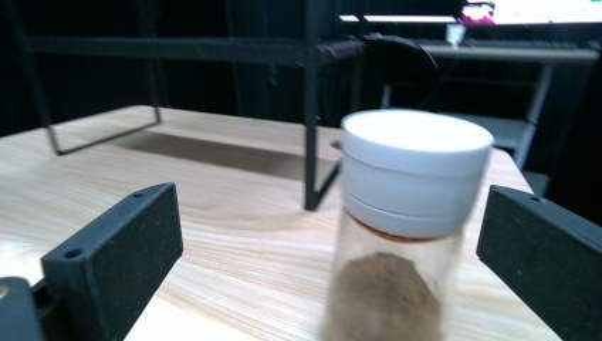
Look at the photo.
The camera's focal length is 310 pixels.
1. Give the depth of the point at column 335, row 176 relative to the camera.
43.7 centimetres
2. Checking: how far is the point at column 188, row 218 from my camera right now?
33.2 centimetres
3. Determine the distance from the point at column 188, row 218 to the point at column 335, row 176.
20.5 centimetres
